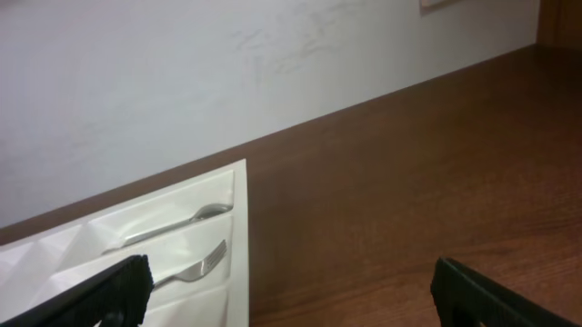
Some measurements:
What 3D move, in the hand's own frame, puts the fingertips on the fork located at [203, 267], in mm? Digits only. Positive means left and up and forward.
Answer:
[102, -185, 191]
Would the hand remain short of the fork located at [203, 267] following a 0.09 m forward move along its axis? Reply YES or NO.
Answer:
YES.
